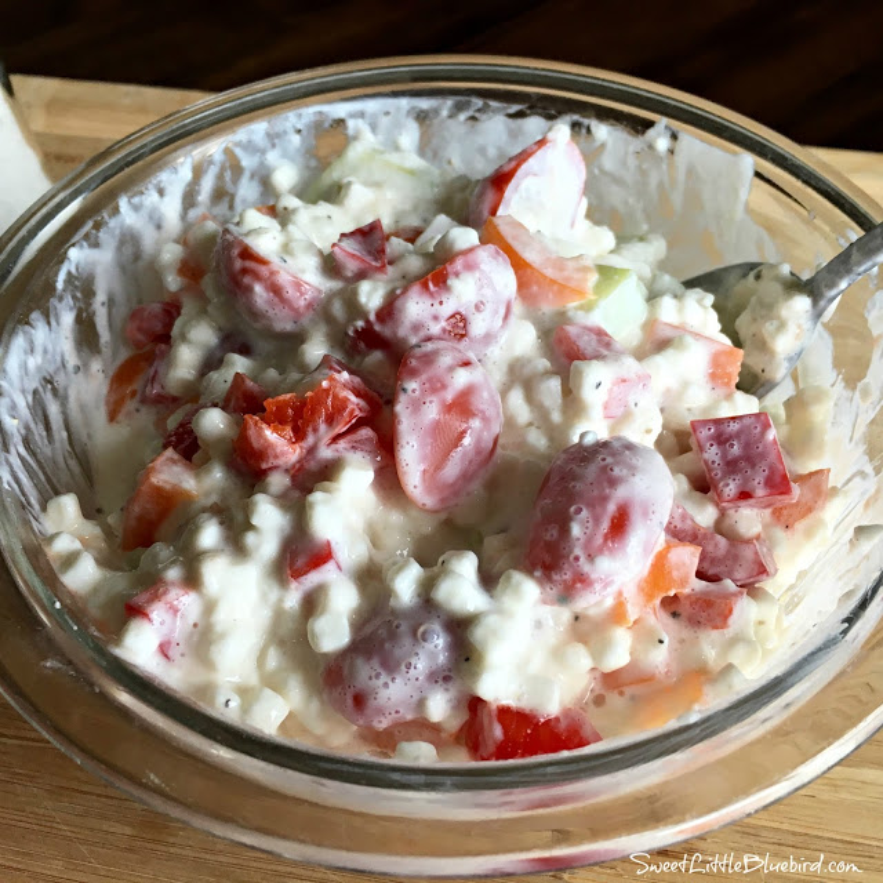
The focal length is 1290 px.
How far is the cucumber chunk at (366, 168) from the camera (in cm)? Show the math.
Endpoints: (313, 183), (440, 180)
Real size ~ 2.8 cm
Size in pixels = sqrt((440 - 313)**2 + (183 - 180)**2) = 127 px
Distance from the camera = focal length * real size / size in pixels = 1290 * 2.8 / 127 = 28.4 cm
